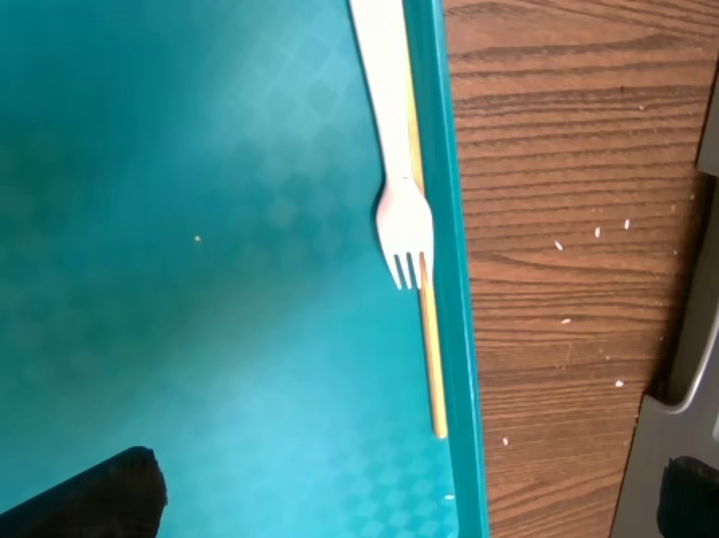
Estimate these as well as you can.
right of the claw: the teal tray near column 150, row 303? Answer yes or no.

no

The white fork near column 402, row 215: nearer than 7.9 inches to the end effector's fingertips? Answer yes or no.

yes

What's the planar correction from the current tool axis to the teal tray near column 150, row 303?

Move the gripper 11.4 centimetres left and 3.3 centimetres down.

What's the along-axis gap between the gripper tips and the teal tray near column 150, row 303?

13.2 centimetres in the pointing direction.

